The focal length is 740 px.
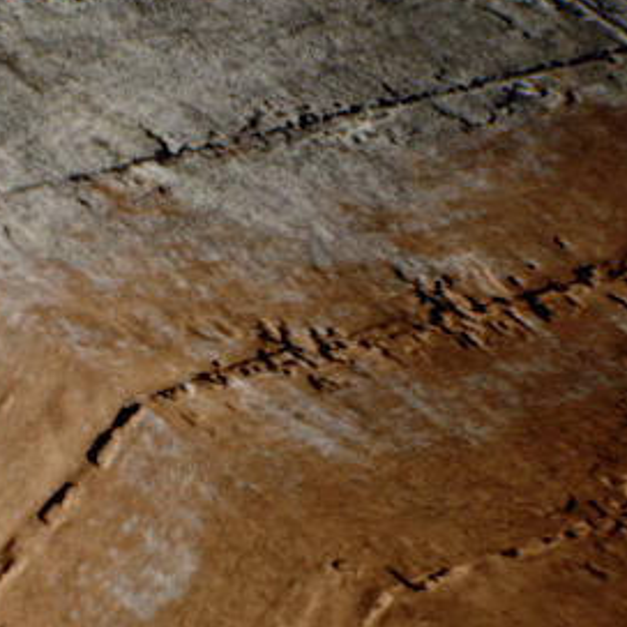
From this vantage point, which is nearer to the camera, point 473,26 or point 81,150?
point 81,150

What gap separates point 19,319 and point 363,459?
16.3 inches

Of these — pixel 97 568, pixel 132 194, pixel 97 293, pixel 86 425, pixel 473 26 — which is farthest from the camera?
pixel 473 26

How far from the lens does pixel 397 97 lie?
1003mm

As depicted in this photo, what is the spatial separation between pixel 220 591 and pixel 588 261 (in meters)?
0.59

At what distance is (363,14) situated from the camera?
40.8 inches

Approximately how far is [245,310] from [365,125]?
28 cm

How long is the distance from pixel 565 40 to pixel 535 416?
50 cm

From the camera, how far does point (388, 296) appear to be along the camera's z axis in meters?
0.90

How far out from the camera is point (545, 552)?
0.83 m

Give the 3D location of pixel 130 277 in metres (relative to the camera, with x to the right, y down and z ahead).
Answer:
(-0.21, -0.04, 0.84)

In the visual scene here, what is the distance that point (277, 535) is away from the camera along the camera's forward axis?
77 cm

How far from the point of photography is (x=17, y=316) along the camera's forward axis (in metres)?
0.79

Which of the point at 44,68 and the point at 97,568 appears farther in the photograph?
the point at 44,68

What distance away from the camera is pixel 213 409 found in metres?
0.81

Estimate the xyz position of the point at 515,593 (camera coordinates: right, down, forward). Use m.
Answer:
(0.22, 0.31, 0.81)

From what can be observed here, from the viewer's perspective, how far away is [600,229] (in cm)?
100

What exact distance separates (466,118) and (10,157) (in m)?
0.56

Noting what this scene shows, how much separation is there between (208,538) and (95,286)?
12.2 inches

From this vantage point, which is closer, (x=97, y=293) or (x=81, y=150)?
(x=97, y=293)

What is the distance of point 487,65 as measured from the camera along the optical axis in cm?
105

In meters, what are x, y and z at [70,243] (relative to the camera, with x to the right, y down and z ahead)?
(-0.28, -0.08, 0.84)

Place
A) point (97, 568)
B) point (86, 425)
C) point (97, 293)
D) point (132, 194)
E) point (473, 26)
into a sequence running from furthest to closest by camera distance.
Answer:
1. point (473, 26)
2. point (132, 194)
3. point (97, 293)
4. point (86, 425)
5. point (97, 568)
